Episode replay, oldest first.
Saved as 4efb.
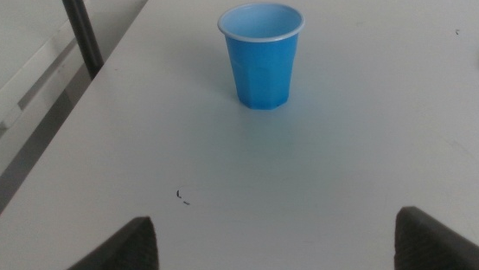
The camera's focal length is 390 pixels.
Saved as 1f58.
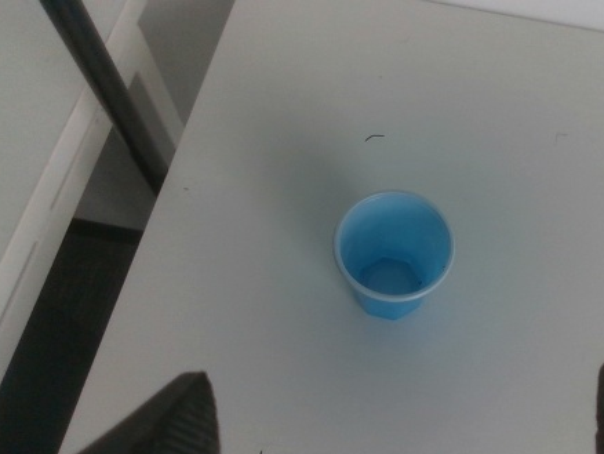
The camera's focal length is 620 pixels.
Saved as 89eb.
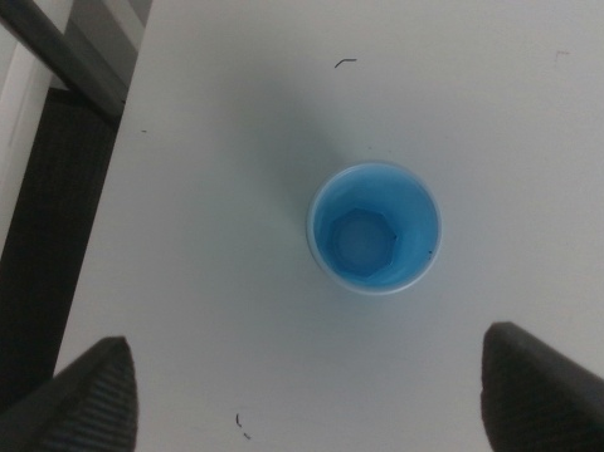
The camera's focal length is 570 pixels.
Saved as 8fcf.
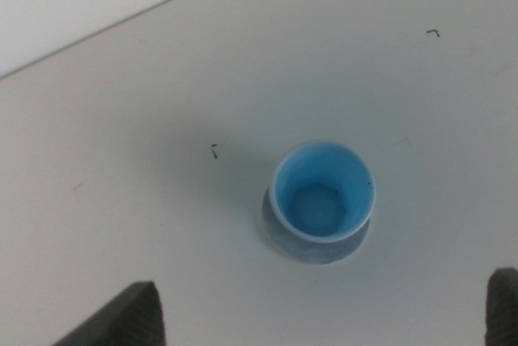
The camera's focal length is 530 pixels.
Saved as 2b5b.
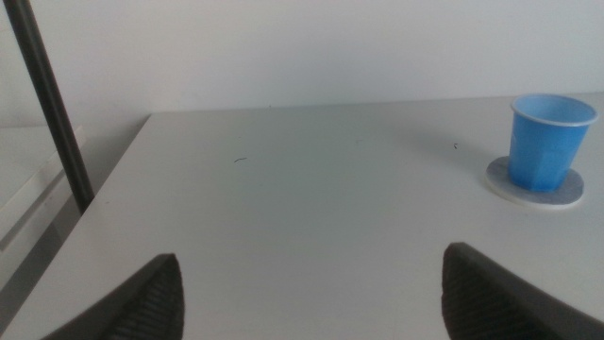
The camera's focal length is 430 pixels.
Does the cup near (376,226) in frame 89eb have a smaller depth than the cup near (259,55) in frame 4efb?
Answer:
No.
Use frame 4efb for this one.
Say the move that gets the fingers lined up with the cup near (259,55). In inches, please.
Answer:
Left 0.3 in / up 0.8 in.
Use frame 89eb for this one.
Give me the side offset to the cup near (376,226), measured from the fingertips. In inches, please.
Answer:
Right 2.0 in.
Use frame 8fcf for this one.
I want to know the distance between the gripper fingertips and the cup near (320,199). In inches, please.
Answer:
12.6 in.
